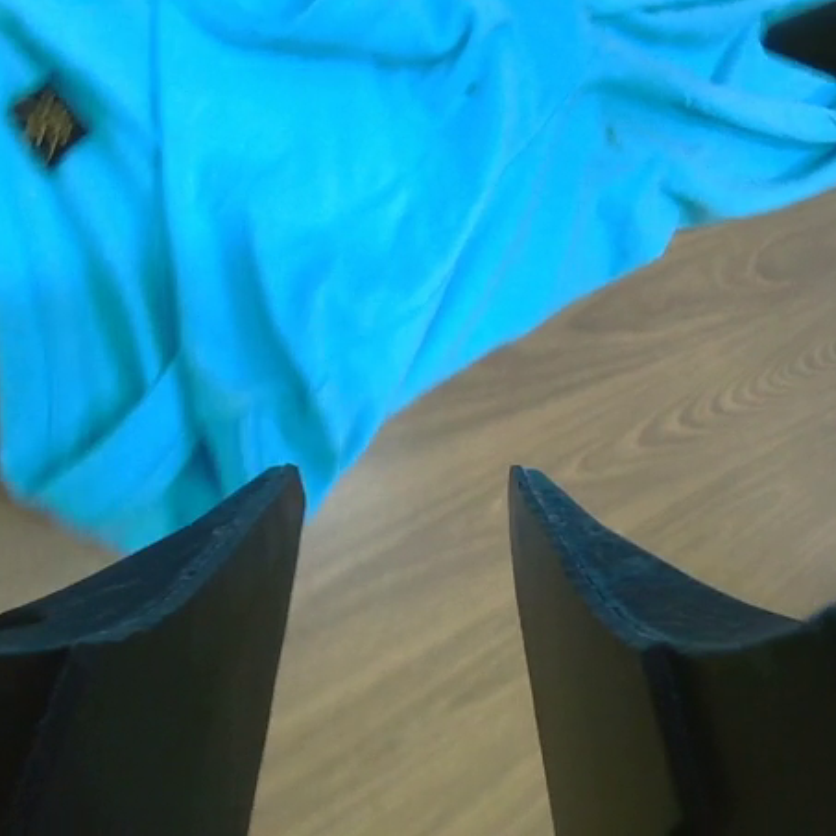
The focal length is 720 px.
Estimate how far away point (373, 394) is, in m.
0.22
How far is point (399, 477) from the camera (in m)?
0.27
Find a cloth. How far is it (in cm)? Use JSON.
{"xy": [357, 163], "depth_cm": 23.5}
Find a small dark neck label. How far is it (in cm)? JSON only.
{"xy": [52, 130], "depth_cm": 18.4}
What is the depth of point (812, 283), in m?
0.46
